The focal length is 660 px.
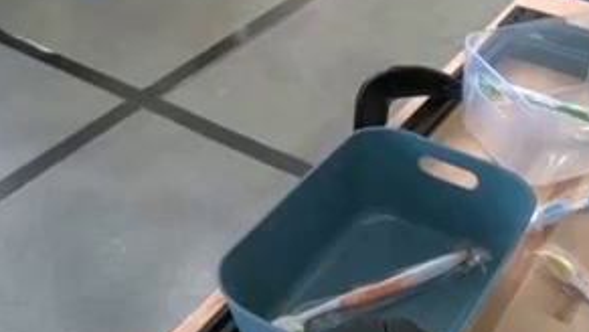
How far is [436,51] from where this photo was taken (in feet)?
8.104

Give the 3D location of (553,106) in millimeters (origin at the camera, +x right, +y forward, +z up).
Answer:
(233, 589, 53)

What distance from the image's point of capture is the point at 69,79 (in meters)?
2.337

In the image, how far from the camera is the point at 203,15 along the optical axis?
2705 millimetres

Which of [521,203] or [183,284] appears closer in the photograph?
[521,203]

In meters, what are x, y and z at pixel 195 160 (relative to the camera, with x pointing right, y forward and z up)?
(-0.291, 1.970, 0.009)

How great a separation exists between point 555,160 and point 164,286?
1189 millimetres

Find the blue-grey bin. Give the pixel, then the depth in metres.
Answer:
(361, 250), 0.496 metres

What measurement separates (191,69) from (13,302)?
1.101m

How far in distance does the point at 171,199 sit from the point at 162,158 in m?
0.188

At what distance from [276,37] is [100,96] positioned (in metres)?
0.704

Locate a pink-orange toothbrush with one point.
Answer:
(379,286)

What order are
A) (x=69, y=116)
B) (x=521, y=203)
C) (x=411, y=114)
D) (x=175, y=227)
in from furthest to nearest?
(x=69, y=116)
(x=175, y=227)
(x=411, y=114)
(x=521, y=203)

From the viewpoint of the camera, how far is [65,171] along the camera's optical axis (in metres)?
1.942

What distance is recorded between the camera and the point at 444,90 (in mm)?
633

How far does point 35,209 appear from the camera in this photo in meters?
1.808

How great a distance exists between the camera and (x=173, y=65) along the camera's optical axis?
2.409 m

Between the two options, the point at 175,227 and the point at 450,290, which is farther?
the point at 175,227

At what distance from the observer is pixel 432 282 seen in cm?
46.5
